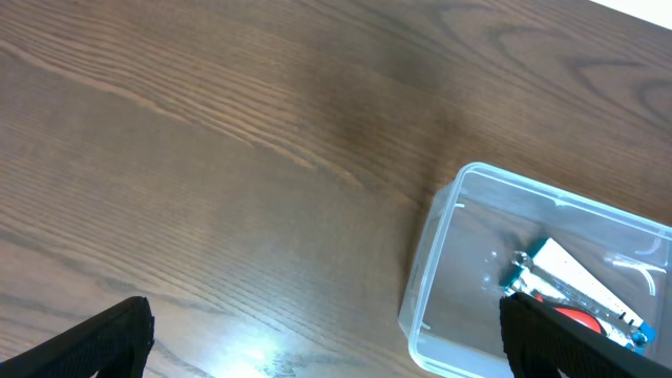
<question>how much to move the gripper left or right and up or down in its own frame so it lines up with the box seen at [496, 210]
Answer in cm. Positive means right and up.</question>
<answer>[18.4, -12.5]</answer>
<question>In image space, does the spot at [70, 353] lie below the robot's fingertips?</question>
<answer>yes</answer>
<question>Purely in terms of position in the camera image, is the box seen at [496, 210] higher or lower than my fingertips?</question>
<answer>higher</answer>
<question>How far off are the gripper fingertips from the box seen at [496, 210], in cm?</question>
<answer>35.6</answer>
